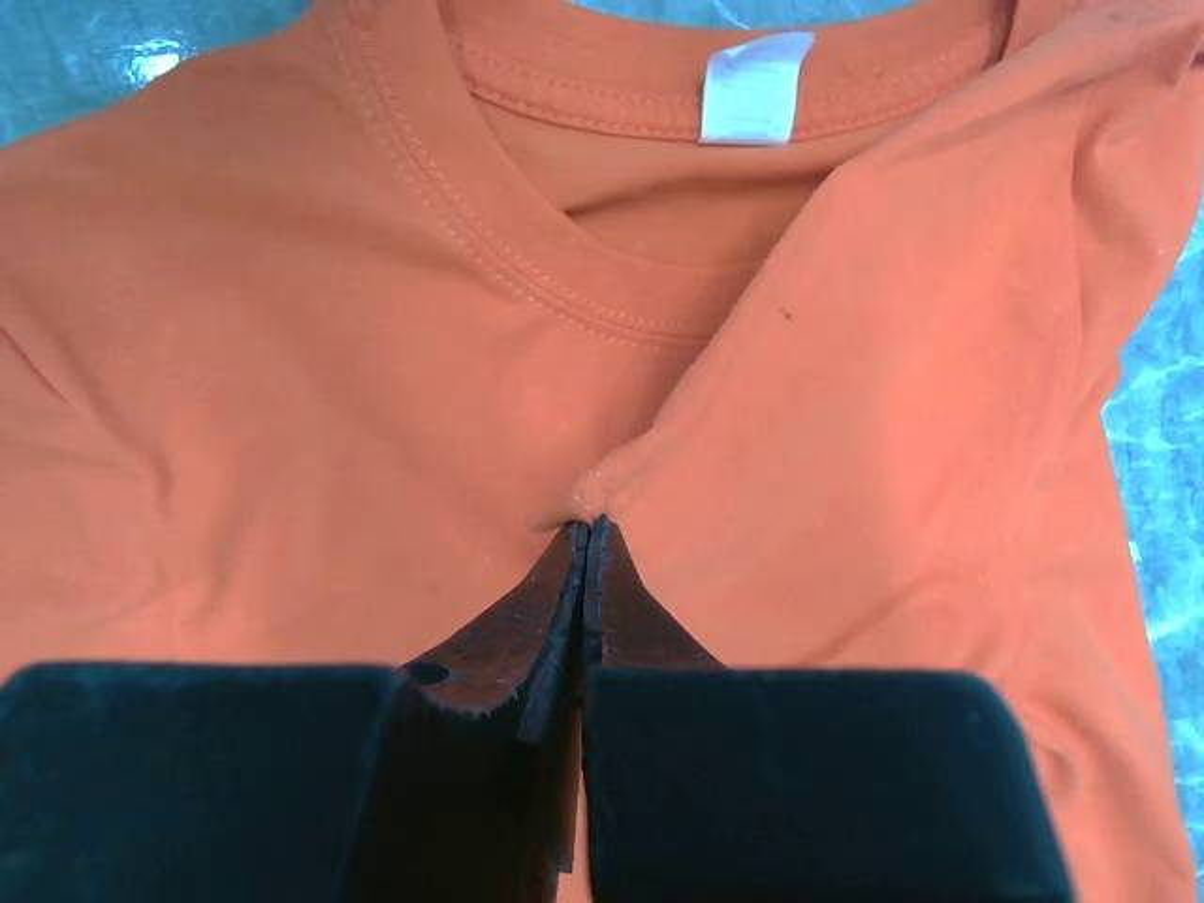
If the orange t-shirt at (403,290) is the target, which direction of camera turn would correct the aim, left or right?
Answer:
left
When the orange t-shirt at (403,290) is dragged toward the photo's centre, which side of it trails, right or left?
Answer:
left
